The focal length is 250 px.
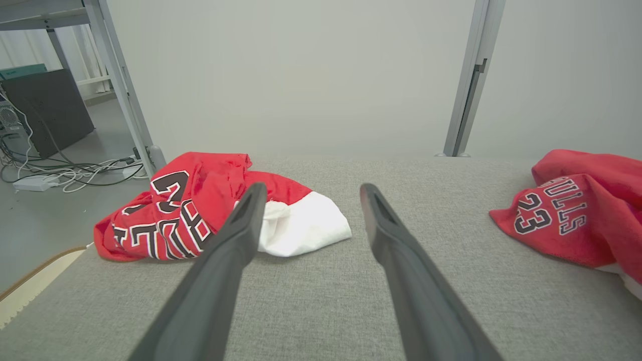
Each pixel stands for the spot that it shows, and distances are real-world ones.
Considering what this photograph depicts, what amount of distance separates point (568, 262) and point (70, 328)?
0.44 m

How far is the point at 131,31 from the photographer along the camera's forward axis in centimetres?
66.8

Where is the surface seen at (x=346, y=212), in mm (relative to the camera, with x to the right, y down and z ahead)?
(32, 46, 292)

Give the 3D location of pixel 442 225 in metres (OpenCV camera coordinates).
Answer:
(0.133, 0.056, 0.266)

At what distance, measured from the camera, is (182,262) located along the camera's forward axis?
0.24 metres

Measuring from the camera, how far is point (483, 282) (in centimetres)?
20.6

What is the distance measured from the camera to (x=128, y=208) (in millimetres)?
269

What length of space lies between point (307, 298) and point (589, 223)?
10.03 inches

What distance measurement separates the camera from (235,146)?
809 mm

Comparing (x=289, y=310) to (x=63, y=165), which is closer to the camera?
(x=289, y=310)

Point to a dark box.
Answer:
(45, 110)

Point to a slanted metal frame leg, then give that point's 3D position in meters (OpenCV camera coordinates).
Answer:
(119, 85), at (-0.676, -0.300, 0.802)

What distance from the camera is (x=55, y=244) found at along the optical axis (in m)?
0.80

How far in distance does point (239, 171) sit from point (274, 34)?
1.535 ft

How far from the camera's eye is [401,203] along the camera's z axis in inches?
11.95

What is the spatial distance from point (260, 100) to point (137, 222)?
0.54 m

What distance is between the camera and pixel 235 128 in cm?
77.6

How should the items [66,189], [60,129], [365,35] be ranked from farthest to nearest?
[60,129] > [66,189] > [365,35]

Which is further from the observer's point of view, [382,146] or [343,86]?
[382,146]
